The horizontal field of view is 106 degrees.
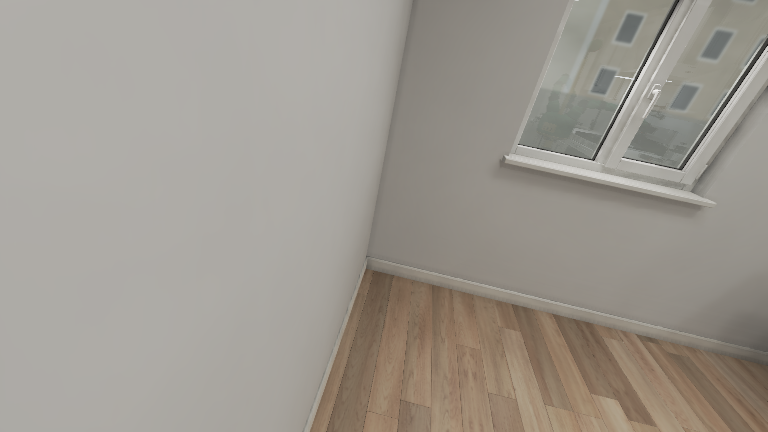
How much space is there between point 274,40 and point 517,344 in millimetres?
1936

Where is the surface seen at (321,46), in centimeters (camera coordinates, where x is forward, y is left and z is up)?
(43.5, 9.2, 25.0)

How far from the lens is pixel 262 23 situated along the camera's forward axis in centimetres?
28.1

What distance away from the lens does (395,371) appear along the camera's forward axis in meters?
1.45

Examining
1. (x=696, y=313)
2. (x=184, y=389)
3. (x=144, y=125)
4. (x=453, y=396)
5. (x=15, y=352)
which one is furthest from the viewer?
(x=696, y=313)

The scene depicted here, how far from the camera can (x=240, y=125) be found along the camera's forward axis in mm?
284

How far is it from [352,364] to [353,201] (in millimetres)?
885

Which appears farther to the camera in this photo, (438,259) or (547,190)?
(438,259)

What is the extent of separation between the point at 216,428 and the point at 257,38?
0.47m

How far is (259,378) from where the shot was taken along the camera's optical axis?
0.50m

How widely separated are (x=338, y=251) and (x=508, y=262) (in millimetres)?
1377

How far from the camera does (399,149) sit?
5.587 ft

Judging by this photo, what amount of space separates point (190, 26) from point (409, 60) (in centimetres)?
147.3

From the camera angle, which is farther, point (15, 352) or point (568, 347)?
point (568, 347)

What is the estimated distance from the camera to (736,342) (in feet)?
6.33

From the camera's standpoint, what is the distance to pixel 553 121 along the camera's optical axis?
3.10 metres

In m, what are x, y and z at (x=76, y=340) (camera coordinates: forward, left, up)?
(0.174, 0.182, -0.074)

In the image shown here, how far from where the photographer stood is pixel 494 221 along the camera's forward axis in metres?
1.81

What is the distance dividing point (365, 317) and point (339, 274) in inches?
28.87

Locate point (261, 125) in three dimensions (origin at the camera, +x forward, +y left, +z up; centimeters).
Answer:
(32.1, 13.4, 9.9)

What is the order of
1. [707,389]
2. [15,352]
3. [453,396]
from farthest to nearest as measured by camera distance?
[707,389]
[453,396]
[15,352]

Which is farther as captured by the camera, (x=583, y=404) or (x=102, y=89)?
(x=583, y=404)

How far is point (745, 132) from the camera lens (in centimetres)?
143.9
